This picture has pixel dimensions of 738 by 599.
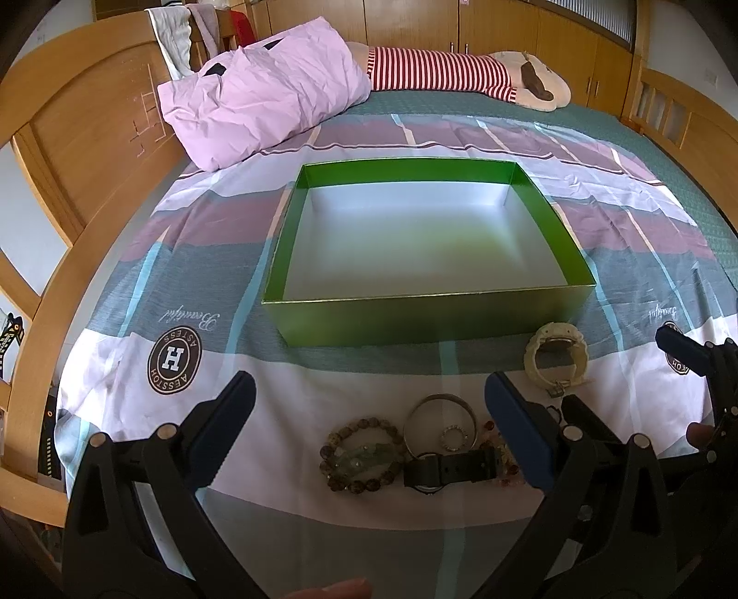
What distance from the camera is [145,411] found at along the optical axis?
8.33 inches

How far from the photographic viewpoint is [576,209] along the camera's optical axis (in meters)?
0.358

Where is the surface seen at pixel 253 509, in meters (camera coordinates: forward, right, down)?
(0.164, -0.093, 0.174)

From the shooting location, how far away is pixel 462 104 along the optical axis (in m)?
0.690

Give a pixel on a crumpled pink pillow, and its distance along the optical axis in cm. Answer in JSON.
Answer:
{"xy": [262, 99], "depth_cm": 47.7}

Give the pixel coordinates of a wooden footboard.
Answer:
(668, 110)

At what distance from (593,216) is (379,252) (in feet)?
1.204

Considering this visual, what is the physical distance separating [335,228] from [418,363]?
0.198 meters

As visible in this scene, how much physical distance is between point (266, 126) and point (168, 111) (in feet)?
0.817

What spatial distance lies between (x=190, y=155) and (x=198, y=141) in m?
0.039

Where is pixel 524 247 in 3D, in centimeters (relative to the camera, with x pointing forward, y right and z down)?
(31.2, 19.3, -5.7)

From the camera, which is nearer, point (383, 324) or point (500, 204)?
point (383, 324)

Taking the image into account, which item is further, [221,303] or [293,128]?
[293,128]

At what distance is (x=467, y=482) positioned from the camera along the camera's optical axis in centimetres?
17.4

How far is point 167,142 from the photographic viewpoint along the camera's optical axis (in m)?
0.469

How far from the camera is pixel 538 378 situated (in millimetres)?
209

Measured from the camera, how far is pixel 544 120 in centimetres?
63.2

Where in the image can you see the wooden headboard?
(87, 115)

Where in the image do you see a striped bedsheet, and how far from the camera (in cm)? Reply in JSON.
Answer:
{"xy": [184, 257], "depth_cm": 34.1}

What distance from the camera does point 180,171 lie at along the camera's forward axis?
538 millimetres

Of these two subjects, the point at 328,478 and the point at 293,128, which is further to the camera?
the point at 293,128
